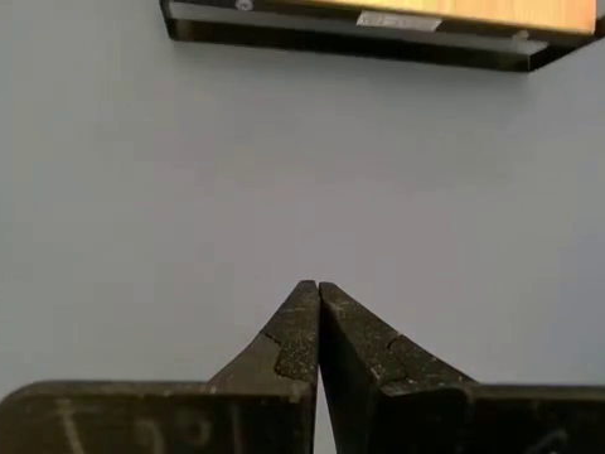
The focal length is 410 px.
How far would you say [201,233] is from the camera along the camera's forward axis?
220mm

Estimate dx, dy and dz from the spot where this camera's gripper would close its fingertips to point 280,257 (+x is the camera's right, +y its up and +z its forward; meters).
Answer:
(-0.017, 0.003, 0.121)

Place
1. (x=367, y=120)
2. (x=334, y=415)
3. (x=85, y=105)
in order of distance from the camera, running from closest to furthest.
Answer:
(x=334, y=415)
(x=85, y=105)
(x=367, y=120)

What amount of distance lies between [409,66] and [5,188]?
0.23m

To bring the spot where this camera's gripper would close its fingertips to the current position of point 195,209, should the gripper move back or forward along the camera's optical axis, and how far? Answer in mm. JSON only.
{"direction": "forward", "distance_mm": 111}

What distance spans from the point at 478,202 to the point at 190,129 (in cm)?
17.5

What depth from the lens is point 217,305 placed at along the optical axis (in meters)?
0.22

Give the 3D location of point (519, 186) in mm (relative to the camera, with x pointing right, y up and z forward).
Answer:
(134, 25, 262)

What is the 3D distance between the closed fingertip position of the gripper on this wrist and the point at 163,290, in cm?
13.4

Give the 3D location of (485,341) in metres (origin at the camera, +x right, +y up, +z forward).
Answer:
(0.113, -0.071, 0.260)

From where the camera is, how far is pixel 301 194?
0.23 meters

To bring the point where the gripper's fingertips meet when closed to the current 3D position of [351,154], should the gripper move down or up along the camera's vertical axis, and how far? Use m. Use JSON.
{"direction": "up", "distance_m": 0.062}

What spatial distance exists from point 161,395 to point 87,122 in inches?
8.34

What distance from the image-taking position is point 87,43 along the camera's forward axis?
20.8 cm

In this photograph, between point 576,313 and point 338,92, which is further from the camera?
point 576,313

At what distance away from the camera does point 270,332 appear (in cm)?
7.5

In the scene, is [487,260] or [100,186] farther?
[487,260]

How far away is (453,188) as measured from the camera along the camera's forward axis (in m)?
0.25

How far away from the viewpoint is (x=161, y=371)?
0.710ft

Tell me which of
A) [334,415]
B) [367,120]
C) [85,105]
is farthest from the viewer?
[367,120]

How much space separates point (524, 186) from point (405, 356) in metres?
0.24

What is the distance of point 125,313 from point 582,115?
30.3cm

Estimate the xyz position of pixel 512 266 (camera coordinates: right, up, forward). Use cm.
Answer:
(13.0, -2.5, 26.2)

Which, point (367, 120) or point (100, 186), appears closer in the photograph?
point (100, 186)

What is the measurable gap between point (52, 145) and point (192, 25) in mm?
95

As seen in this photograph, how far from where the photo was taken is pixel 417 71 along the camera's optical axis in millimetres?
247

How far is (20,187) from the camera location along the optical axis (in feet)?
0.66
